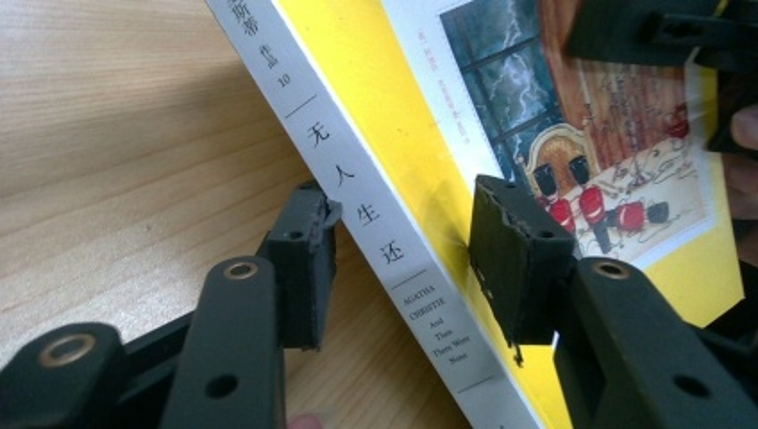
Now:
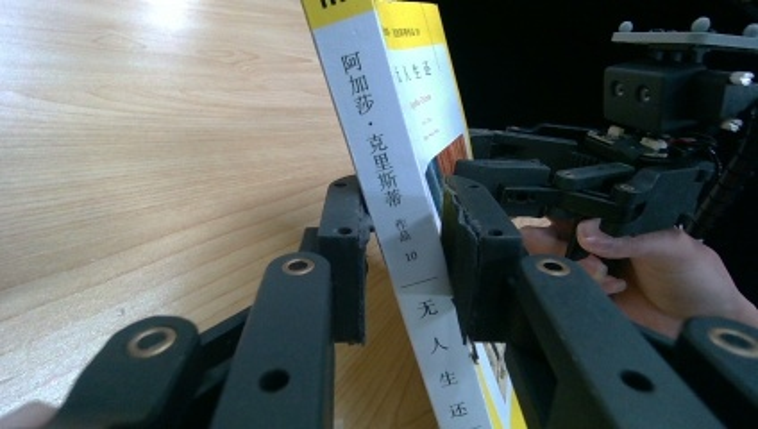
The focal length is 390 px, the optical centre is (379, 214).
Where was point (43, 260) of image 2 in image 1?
[48, 164]
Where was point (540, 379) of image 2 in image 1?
on the gripper
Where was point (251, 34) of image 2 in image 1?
out of view
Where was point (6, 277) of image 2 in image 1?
[3, 184]
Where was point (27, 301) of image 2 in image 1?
[32, 213]
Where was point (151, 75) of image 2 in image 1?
out of view
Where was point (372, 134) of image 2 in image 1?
moved
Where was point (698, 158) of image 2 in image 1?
out of view
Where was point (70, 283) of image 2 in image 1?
[83, 193]
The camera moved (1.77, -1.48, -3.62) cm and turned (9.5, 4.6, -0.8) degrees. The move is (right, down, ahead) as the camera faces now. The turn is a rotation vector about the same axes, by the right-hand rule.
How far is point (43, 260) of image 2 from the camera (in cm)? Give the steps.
In image 1: (48, 164)
Lens distortion: small
With the camera's turn undone = (48, 164) rotated by (-9.5, -4.6, 0.8) degrees = (-6, 223)
Shift in x = -6 − 43 = -49 px
Pixels from centre = -6 − 379 = -385 px
Depth = (focal length × move right − pixels from centre × move ahead) / shift = (390 × 1.77 − (-385) × (-3.62)) / (-49) = (690.3 − 1393.7) / (-49) = -703.4 / (-49) = 14.4 cm
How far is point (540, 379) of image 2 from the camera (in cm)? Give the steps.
In image 1: it moves with the camera, so can't triangulate
Depth by eye ≈ 6.7 cm
